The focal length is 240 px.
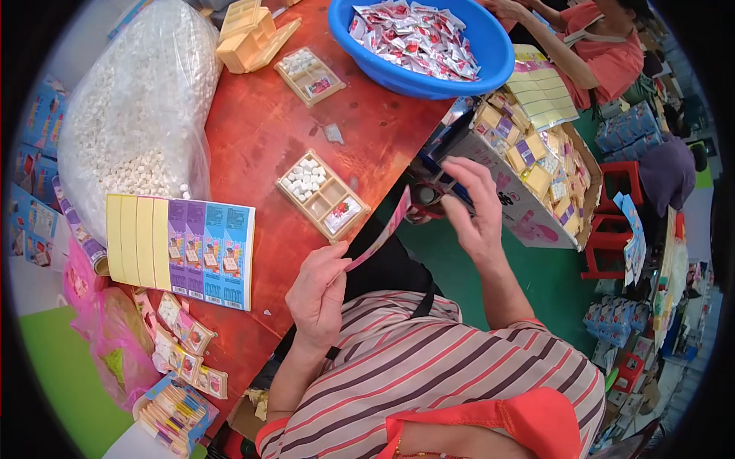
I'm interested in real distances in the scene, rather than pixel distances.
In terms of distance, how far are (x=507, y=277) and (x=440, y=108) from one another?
307mm

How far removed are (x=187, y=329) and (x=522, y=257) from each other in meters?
1.680

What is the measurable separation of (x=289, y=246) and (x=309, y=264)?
128 mm

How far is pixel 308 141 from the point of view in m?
0.362

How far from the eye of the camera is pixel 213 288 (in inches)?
13.05

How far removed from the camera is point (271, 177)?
355 mm

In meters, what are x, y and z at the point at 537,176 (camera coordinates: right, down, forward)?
(0.461, -0.155, 0.513)

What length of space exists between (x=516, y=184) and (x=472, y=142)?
0.165 m

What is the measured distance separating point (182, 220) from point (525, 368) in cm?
51.4

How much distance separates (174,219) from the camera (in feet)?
0.990

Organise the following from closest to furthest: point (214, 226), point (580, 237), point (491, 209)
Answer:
point (491, 209) → point (214, 226) → point (580, 237)

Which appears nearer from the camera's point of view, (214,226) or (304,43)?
(214,226)

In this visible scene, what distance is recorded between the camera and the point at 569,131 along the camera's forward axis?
541mm

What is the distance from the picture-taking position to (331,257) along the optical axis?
0.813 feet

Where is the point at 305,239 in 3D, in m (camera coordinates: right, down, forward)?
(-0.099, 0.011, 0.361)

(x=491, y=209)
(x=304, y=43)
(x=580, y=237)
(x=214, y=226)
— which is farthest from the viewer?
(x=580, y=237)

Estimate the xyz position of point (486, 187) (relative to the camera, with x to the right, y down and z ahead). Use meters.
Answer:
(0.132, -0.050, 0.238)

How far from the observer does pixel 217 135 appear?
0.348 meters

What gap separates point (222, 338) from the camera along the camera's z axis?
347 millimetres

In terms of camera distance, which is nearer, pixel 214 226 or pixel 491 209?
pixel 491 209

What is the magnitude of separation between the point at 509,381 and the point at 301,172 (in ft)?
1.267

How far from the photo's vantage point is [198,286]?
1.075ft
